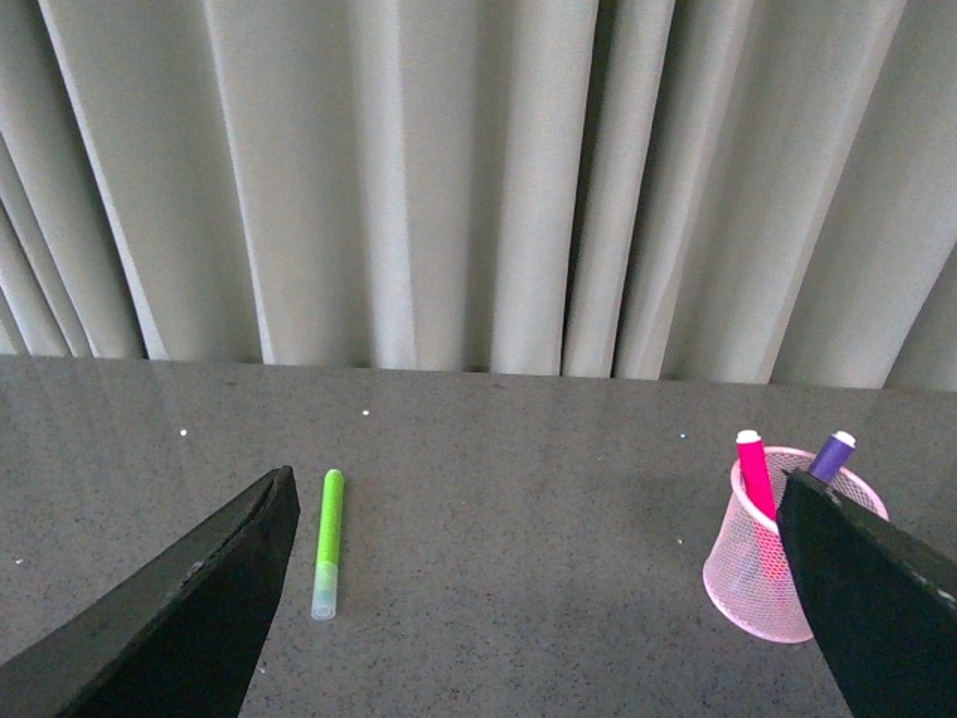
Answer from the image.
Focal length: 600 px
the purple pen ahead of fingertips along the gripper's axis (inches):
7.5
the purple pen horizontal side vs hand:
right
